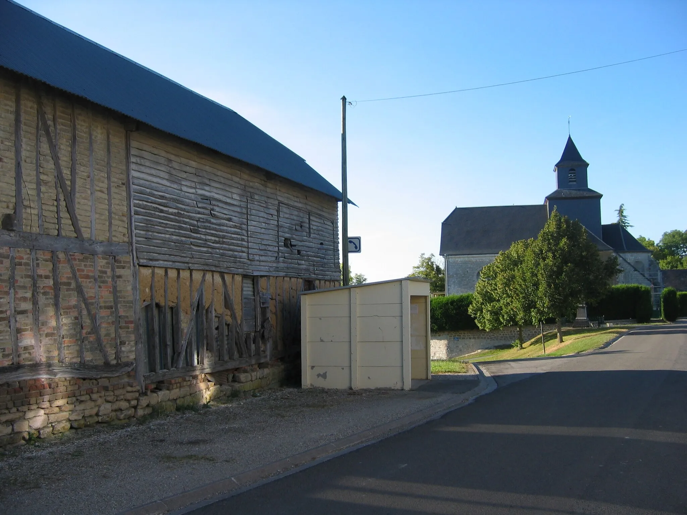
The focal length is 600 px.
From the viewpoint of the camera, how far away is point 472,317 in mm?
42312

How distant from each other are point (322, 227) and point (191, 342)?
654cm

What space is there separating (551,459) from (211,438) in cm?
453

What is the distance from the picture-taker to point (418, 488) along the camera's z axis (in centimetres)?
588

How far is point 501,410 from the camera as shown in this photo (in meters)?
10.4

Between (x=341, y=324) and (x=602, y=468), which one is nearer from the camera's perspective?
(x=602, y=468)

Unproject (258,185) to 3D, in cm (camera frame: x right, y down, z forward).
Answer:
(-201, -171, 1417)

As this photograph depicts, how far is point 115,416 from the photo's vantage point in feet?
31.3

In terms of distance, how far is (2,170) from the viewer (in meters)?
8.19

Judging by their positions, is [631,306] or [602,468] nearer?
[602,468]

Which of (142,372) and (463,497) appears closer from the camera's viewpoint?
(463,497)

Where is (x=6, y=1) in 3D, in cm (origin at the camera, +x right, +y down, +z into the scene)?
(-593, -450, 1052)

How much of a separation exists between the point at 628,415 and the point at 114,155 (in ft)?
30.6

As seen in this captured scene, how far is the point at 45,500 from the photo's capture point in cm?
564

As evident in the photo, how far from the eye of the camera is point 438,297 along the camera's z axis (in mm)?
43469

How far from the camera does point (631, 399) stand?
11.1 metres

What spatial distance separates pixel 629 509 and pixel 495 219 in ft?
178

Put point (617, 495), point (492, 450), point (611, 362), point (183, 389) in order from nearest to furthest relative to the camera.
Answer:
point (617, 495)
point (492, 450)
point (183, 389)
point (611, 362)

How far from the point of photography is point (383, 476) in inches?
251

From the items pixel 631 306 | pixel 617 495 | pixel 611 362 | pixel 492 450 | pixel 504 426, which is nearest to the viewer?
pixel 617 495

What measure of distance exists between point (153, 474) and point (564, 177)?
57.4 meters

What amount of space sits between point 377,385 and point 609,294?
1430 inches

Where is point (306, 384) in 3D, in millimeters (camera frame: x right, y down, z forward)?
(-833, 2872, 13570)
